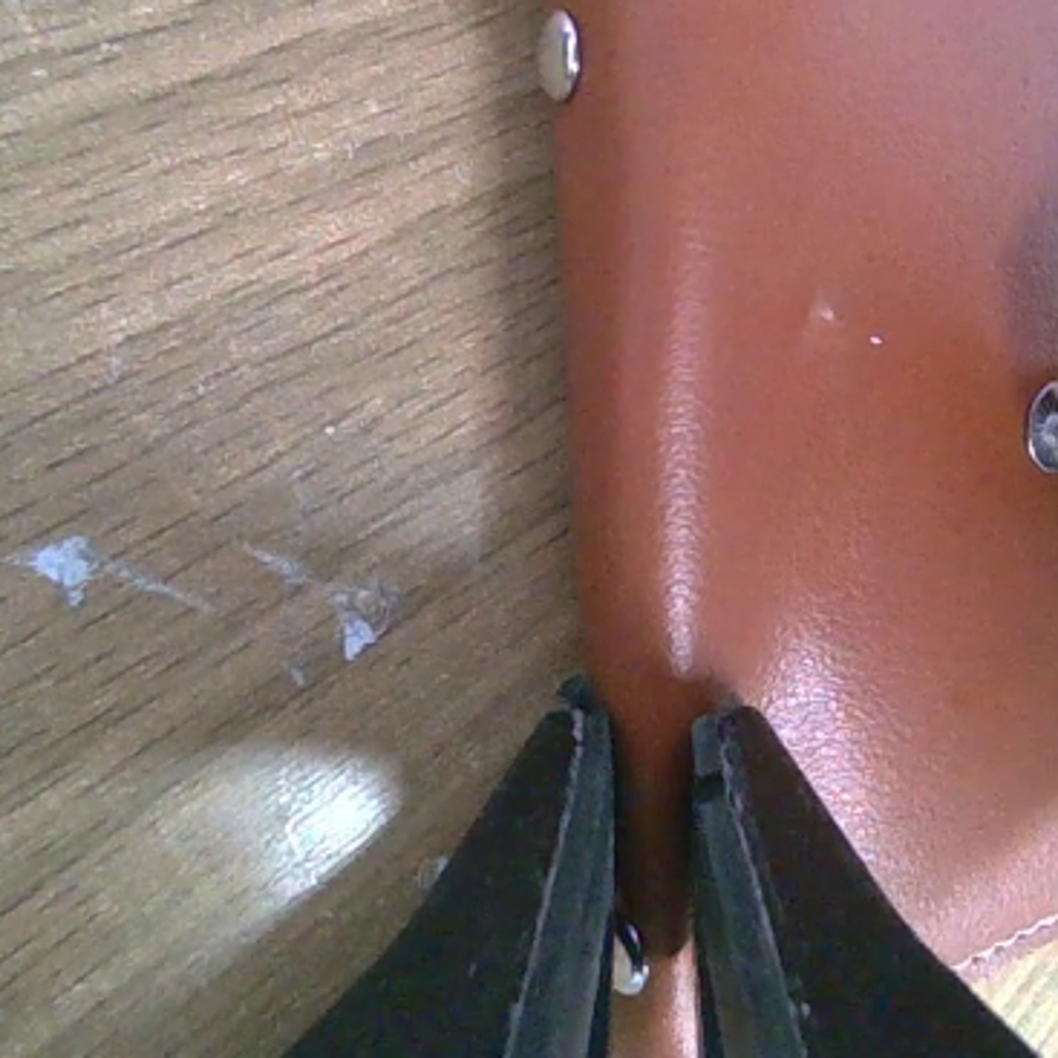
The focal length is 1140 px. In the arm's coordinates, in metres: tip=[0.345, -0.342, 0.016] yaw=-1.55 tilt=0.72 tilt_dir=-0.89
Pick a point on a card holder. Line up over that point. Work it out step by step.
Card holder: at (854, 252)
Spot straight below the gripper: (653, 783)
Gap right in the image ~ 0.014 m
Gap up in the image ~ 0.045 m
Image right, in the arm's axes = (cos(yaw), sin(yaw)) = (cos(-1.55), sin(-1.55)) = (0.021, -1.000)
Image up, in the arm's axes = (-sin(yaw), cos(yaw)) = (1.000, 0.021)
Move = gap right * image right + gap up * image up = 0.014 * (0.021, -1.000) + 0.045 * (1.000, 0.021) = (0.045, -0.013) m
Goal = tip + move = (0.345, -0.342) + (0.045, -0.013) = (0.390, -0.355) m
Length of the move = sqrt(0.045**2 + (-0.013)**2) = 0.047 m
Lined up to begin with (within 0.02 m)? 0.047 >= 0.02, so no
